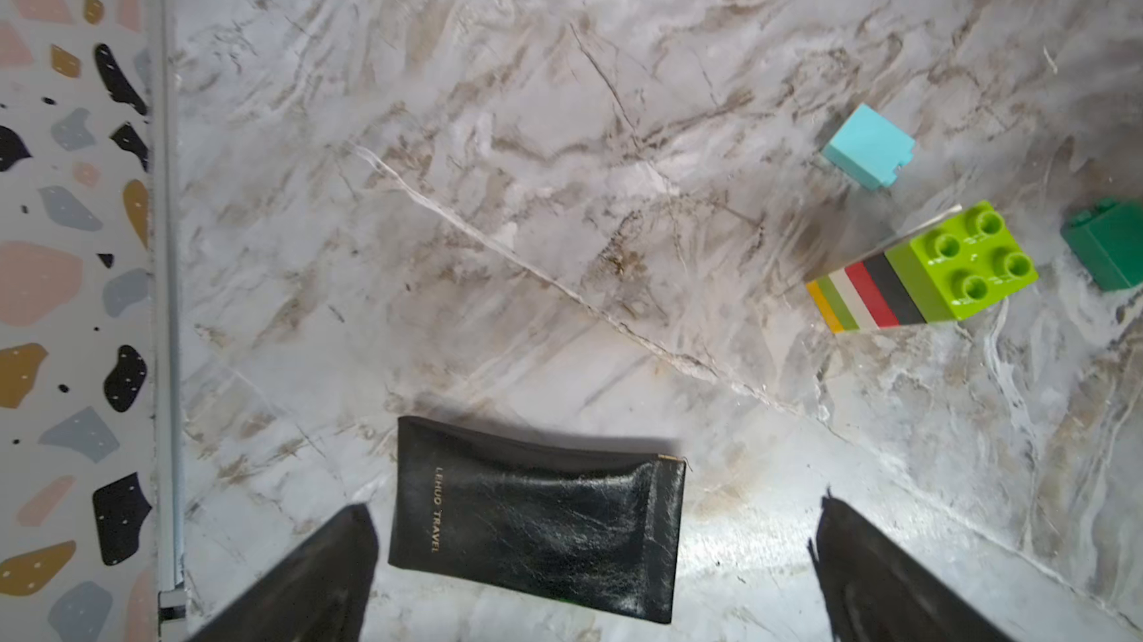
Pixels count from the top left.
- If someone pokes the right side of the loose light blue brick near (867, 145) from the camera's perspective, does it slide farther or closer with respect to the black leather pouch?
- Closer.
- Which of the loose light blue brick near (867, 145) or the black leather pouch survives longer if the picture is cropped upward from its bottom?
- The loose light blue brick.
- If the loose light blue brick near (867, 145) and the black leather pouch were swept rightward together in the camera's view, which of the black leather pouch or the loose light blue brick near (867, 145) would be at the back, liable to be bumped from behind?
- The black leather pouch.
